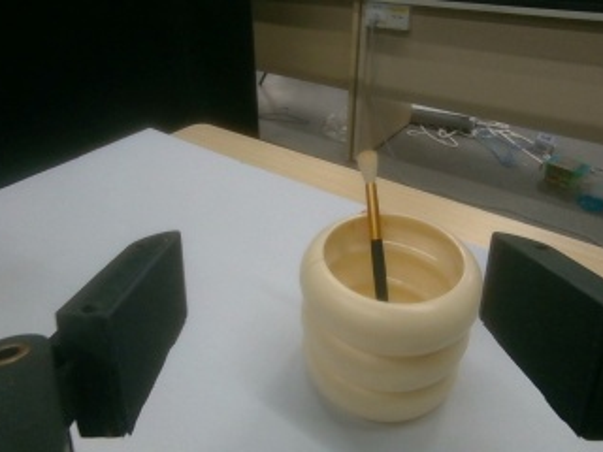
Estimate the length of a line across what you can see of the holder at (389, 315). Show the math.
Actual size ≈ 12.6 cm
Opposite edges: (375, 421), (398, 215)
Apparent size = √((398 - 375)² + (421 - 215)²) = 207 px
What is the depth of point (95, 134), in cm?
108.9
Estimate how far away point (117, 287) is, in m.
0.070
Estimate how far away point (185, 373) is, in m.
0.284
